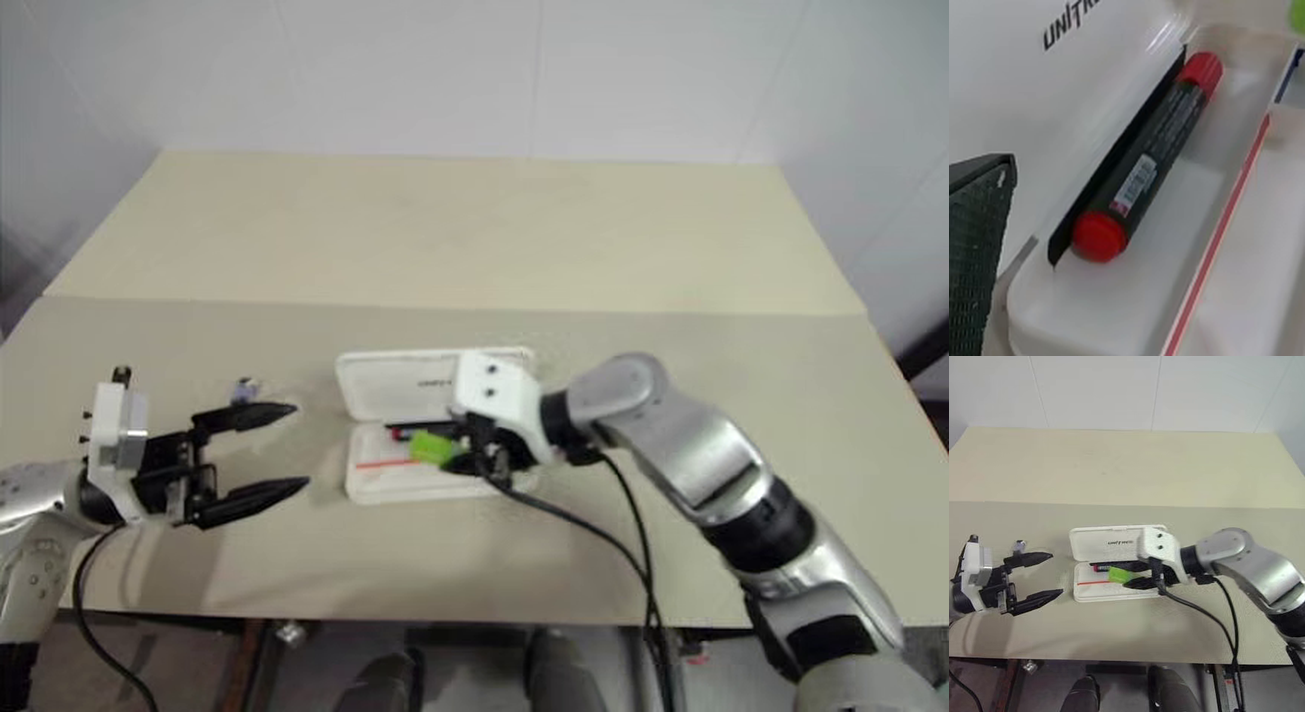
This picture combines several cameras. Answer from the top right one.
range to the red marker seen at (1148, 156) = 0.243 metres
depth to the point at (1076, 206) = 0.228 metres
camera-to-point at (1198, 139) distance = 0.273 metres
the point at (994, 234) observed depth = 0.100 metres
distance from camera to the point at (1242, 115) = 0.284 metres
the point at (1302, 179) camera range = 0.254 metres
